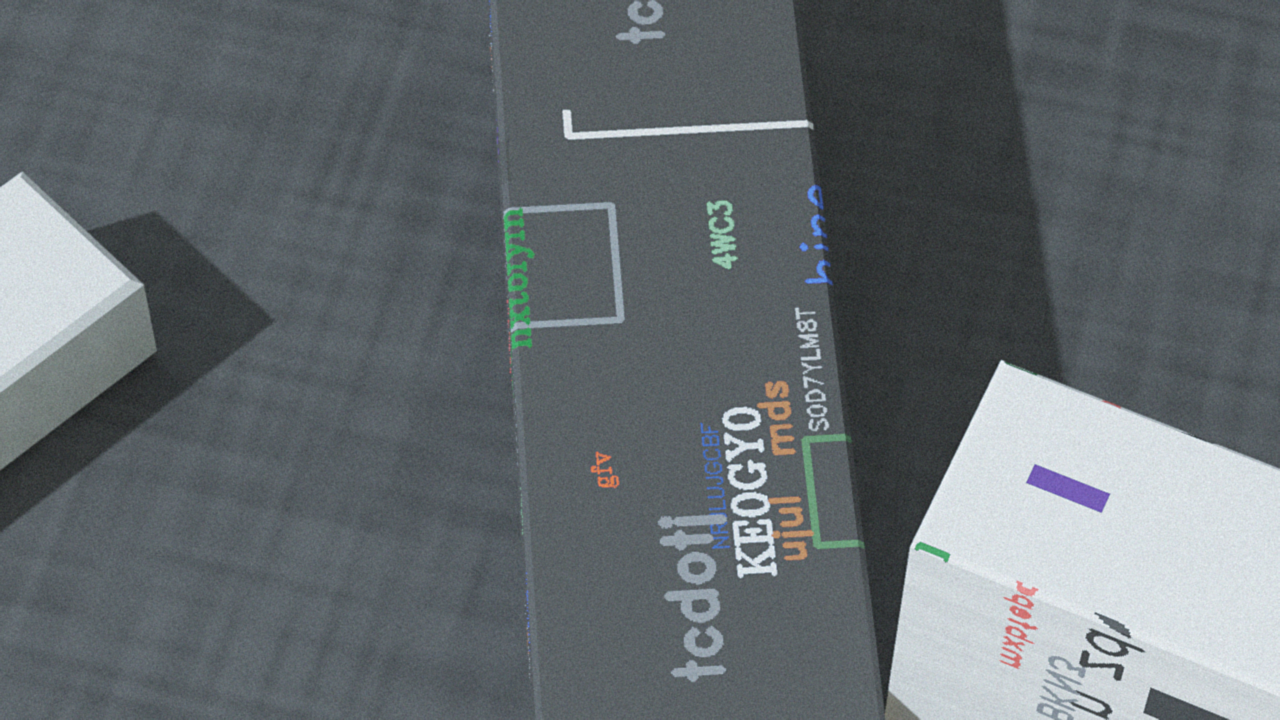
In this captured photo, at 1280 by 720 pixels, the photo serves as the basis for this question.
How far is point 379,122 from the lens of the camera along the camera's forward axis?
1.676 feet

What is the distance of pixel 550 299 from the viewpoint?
451 mm

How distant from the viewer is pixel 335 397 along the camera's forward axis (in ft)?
1.59

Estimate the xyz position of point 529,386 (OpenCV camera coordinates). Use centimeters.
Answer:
(-1.4, 0.3, 44.4)

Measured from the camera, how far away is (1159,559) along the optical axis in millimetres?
392

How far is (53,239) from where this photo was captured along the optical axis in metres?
0.48

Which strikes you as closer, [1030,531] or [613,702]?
[1030,531]

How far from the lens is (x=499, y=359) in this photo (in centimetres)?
48.9

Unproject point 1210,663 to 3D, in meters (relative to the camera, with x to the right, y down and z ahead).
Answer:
(0.063, 0.033, 0.386)

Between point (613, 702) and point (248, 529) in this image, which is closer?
point (613, 702)

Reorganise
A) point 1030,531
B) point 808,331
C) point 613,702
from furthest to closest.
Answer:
point 808,331
point 613,702
point 1030,531

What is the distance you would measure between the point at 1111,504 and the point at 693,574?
0.06 metres

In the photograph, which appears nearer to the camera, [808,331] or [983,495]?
[983,495]

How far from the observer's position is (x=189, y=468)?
1.573 feet

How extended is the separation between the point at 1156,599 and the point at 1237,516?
0.048 ft

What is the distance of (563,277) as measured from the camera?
0.45 metres

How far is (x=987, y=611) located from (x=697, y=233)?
0.08 m

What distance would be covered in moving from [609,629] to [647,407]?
0.105 feet

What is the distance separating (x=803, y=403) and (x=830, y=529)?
19mm

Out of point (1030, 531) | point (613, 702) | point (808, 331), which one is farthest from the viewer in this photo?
point (808, 331)

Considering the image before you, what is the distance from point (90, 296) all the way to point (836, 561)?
0.11 m

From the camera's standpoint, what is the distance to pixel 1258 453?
1.582 ft

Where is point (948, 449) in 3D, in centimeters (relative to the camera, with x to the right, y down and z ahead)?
(4.2, 1.2, 48.2)
